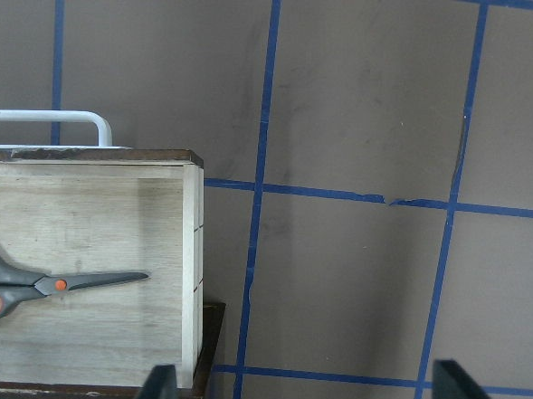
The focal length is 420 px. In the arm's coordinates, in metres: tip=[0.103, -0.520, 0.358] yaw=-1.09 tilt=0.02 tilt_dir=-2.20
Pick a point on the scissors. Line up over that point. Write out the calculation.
Scissors: pixel (6, 285)
Spot straight below the gripper: (279, 233)
Offset right in the picture ~ -0.261 m
Offset up in the picture ~ -0.027 m
Picture right, in the arm's axes = (cos(yaw), sin(yaw)) = (cos(-1.09), sin(-1.09)) = (0.462, -0.887)
Picture up, in the arm's axes = (-sin(yaw), cos(yaw)) = (0.887, 0.462)
Move = offset right * picture right + offset up * picture up = -0.261 * (0.462, -0.887) + (-0.027) * (0.887, 0.462) = (-0.145, 0.219) m
New position = tip + move = (0.103, -0.520) + (-0.145, 0.219) = (-0.042, -0.301) m
Distance to move = sqrt((-0.145)**2 + 0.219**2) = 0.263 m
Already lined up (within 0.02 m)? 0.263 >= 0.02, so no
